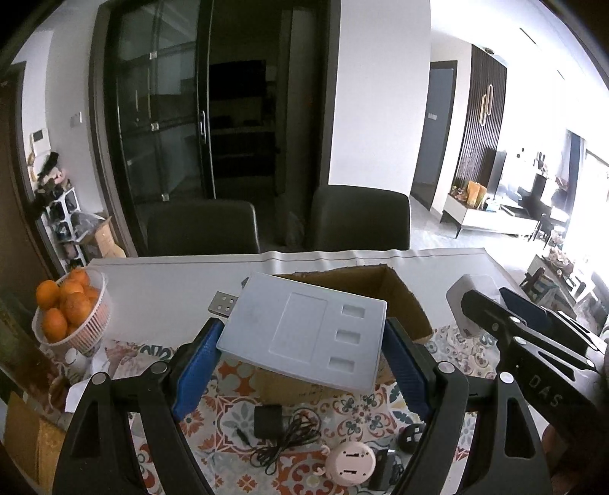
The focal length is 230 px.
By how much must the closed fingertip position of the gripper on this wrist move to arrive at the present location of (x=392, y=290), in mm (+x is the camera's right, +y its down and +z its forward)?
(148, 16, 227)

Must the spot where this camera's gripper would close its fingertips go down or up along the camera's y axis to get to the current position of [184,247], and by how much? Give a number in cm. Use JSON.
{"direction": "up", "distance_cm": 6.9}

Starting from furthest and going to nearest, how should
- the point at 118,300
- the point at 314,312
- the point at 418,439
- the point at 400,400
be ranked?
the point at 118,300, the point at 400,400, the point at 418,439, the point at 314,312

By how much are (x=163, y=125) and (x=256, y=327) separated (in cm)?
157.1

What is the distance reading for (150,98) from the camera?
3.170 feet

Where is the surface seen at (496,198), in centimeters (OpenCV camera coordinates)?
(266.1, -82.2, 230.5)

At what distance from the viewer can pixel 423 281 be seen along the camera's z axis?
56.6 cm

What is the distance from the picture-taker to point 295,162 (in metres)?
1.48

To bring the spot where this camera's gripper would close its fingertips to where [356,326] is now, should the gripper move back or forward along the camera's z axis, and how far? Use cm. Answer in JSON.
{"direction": "back", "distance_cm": 2.6}

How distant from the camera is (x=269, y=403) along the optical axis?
0.951 ft

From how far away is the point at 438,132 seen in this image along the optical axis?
9.092 feet

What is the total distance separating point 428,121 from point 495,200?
64.77 inches

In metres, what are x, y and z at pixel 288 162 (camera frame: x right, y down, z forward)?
(-0.088, -0.648, 1.473)

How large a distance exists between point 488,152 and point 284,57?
258.4 centimetres

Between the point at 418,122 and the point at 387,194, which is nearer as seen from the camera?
the point at 387,194

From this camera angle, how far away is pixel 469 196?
2.07 metres

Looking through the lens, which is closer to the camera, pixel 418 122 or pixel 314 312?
pixel 314 312

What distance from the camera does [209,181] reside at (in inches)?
53.80

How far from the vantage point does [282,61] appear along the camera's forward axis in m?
1.08

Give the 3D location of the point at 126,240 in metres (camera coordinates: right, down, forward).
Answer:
(-1.365, -0.141, 1.447)

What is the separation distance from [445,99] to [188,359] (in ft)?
12.26

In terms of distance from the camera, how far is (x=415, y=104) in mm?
1092

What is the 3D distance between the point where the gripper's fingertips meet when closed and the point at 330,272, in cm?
22.5

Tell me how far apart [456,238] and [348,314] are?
2.78 meters

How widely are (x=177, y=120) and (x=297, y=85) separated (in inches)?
30.59

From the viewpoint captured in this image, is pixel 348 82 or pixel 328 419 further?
pixel 348 82

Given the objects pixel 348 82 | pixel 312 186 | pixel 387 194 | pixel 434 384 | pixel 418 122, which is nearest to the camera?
pixel 434 384
